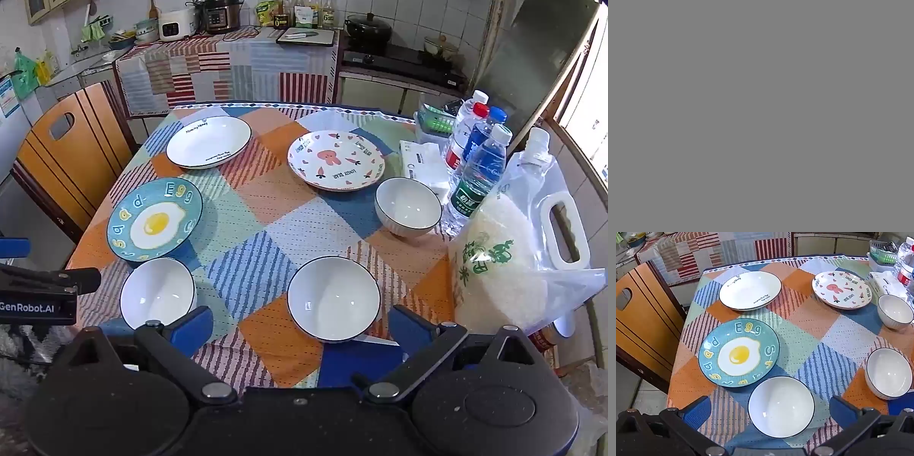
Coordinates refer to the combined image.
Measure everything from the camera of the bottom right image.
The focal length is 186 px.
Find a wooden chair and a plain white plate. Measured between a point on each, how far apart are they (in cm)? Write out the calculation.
Wooden chair: pixel (634, 320), depth ≈ 52.6 cm
Plain white plate: pixel (750, 291), depth ≈ 60.4 cm
Gap in the image plane ≈ 42.3 cm
Depth gap = 60.4 − 52.6 = 7.8 cm
Distance = √(gap in the image plane² + depth gap²) = √(42.3² + 7.8²) = 43.0 cm
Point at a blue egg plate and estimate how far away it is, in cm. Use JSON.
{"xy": [738, 356], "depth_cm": 45.2}
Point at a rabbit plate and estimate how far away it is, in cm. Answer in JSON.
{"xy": [841, 289], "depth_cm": 55.7}
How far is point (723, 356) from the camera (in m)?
0.457
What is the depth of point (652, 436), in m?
0.061
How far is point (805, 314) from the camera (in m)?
0.517
